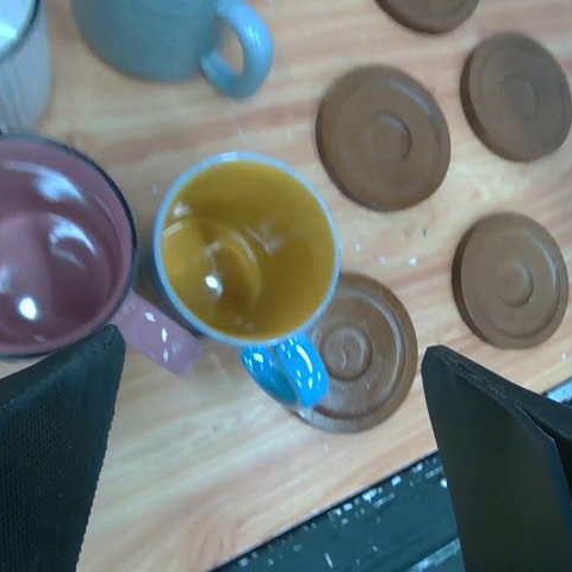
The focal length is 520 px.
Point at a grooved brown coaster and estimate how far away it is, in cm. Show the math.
Pixel: (383, 142)
Edges: (341, 77), (422, 199)
Apparent size = √((422 − 341)² + (199 − 77)²) = 146 px
True size ≈ 10.7 cm
Distance = focal length × true size ÷ apparent size = 520 × 10.7 ÷ 146 = 38.1 cm
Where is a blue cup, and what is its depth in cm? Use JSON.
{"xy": [246, 243], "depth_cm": 33.2}
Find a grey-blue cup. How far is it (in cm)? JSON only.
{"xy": [155, 38], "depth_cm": 28.9}
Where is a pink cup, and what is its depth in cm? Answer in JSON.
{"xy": [11, 229], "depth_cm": 29.3}
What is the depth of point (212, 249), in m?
0.333
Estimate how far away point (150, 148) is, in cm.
33.0
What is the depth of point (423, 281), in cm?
39.0
